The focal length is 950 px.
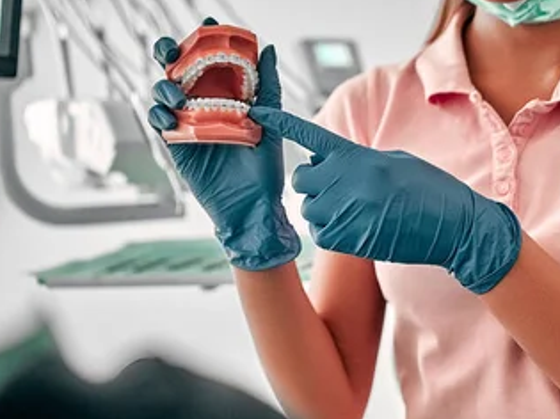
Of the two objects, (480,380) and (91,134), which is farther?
(91,134)

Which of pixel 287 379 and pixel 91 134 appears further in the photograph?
pixel 91 134

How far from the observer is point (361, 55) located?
5.05ft

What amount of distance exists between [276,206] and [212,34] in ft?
0.56

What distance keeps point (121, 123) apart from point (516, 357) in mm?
1017

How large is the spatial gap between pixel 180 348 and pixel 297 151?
1.27 m

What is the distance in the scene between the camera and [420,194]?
78 centimetres

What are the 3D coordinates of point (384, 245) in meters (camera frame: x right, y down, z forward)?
(0.09, 0.03, 0.78)

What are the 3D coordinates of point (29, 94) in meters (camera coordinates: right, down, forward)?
(-0.50, -0.23, 1.91)

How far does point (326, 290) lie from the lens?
1.01 meters

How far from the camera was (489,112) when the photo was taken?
943 millimetres

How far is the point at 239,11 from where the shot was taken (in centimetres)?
164

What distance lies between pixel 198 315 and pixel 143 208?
0.24 metres

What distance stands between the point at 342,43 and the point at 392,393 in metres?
0.58

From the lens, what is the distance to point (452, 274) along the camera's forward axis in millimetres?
825

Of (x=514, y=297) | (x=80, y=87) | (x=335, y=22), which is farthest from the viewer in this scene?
(x=80, y=87)

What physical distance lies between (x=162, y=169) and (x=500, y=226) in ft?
3.39

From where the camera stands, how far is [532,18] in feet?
3.15

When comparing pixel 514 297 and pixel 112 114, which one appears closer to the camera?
pixel 514 297

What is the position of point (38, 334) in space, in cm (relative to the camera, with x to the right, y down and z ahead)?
(-6, 3, 23)

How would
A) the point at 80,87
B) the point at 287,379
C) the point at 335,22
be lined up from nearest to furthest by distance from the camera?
1. the point at 287,379
2. the point at 335,22
3. the point at 80,87

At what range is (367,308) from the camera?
1.01 m

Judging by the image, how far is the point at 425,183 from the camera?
78cm
